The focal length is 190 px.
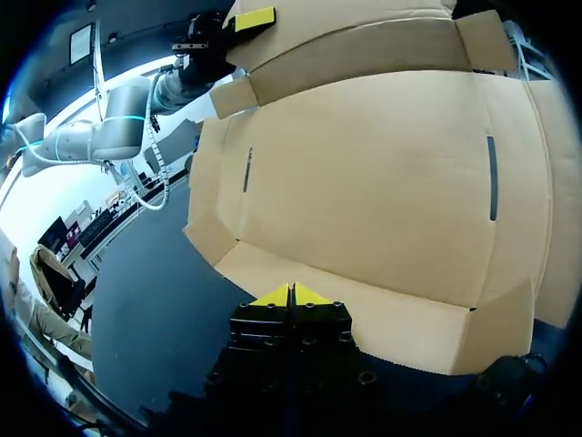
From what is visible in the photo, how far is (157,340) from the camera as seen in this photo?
0.098 m

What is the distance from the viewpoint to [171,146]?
7.761 ft

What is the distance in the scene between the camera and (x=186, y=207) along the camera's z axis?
1.047 ft

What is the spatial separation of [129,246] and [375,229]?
0.403 metres

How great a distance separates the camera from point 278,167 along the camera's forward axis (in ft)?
0.540

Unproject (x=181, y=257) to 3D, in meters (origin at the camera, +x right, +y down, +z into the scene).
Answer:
(-0.123, 0.042, 0.183)

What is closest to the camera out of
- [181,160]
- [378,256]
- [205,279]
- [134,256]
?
[378,256]

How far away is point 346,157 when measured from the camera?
0.411ft

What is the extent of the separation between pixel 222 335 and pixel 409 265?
0.126 m

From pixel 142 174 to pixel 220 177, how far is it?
6.372 ft

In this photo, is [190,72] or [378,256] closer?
[378,256]

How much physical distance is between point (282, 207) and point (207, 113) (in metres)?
3.614

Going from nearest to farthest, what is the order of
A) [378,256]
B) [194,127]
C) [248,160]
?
[378,256], [248,160], [194,127]

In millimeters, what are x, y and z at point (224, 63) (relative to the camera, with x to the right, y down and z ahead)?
(-88, -199, 174)

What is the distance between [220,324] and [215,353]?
2.3 centimetres

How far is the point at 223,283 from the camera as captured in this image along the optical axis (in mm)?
142

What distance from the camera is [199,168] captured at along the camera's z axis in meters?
0.216

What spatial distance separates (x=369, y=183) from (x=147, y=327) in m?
0.209

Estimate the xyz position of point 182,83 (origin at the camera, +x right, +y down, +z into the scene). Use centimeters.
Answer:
(-16.6, -20.3, 19.8)

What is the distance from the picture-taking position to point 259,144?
0.181m

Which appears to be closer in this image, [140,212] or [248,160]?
[248,160]

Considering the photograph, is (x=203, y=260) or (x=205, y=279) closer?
(x=205, y=279)

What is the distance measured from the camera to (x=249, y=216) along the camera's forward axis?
7.37 inches
